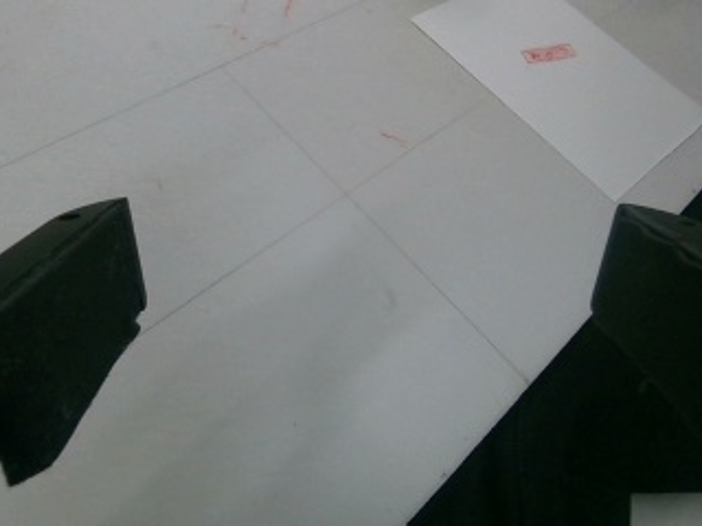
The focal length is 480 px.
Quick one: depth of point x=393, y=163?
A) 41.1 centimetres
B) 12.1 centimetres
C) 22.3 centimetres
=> C
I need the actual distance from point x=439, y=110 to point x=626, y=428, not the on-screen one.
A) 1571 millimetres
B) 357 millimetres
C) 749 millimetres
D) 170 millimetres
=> D
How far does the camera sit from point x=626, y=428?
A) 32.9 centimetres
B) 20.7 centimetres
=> B
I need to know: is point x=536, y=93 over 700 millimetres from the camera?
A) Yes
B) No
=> B
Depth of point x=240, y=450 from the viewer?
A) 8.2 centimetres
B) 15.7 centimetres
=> B
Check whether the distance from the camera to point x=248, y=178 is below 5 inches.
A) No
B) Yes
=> A
